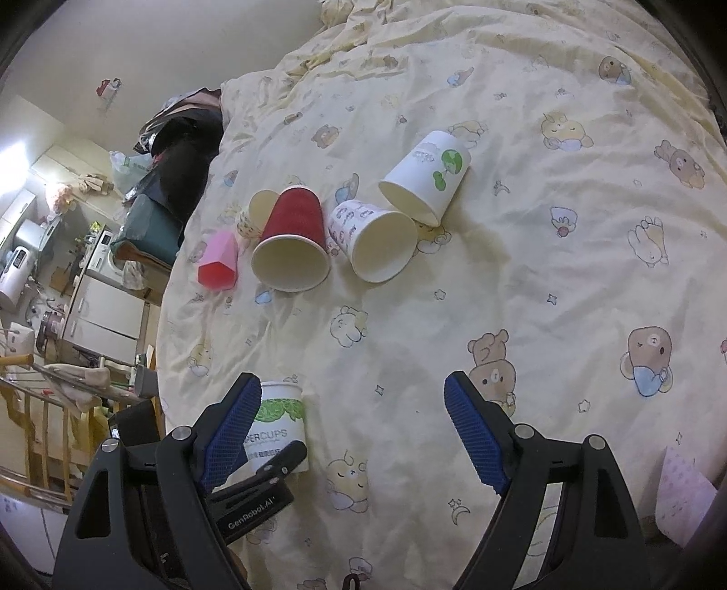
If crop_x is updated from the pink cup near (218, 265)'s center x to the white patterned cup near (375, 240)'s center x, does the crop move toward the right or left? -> right
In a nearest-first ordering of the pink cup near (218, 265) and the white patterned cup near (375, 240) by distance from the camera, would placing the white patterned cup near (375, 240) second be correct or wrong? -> wrong
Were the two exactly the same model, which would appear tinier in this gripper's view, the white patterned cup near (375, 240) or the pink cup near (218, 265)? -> the pink cup
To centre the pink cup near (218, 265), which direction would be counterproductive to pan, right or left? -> right
